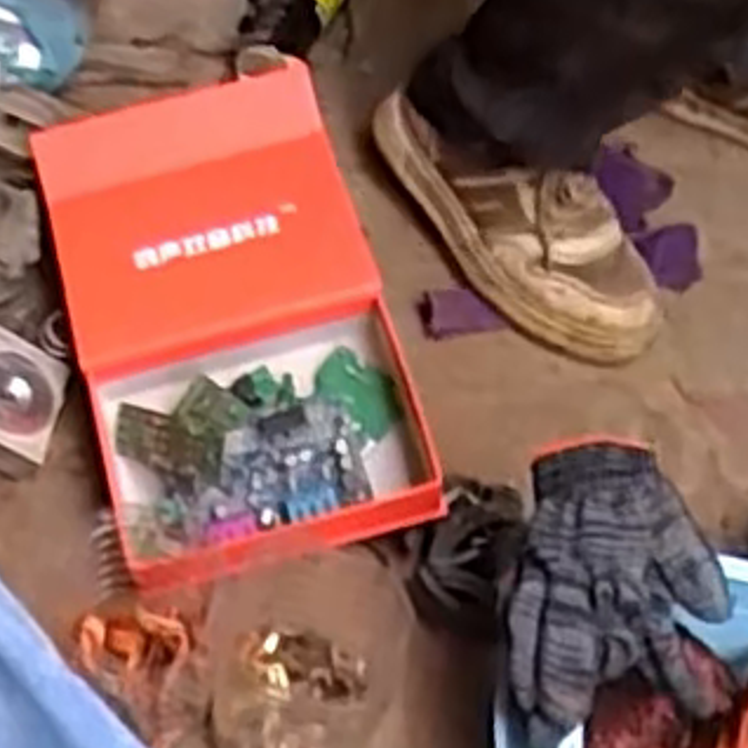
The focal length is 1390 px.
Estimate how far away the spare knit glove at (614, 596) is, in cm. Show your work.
Opposite edges: (551, 451), (551, 747)
Real size: about 16.5 cm
Size in the image = 747 - 451 = 296 px
Distance = focal length * real size / size in the image = 1390 * 16.5 / 296 = 77.5 cm
